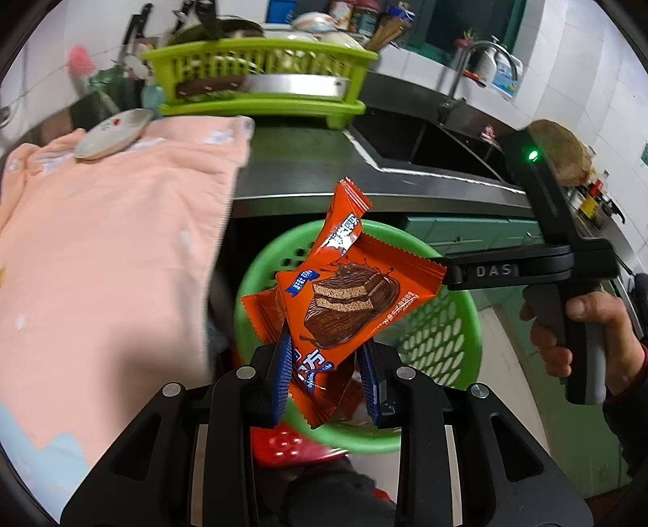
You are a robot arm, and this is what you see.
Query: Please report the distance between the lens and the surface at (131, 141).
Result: 0.313 metres.
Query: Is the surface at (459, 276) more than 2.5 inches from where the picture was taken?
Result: Yes.
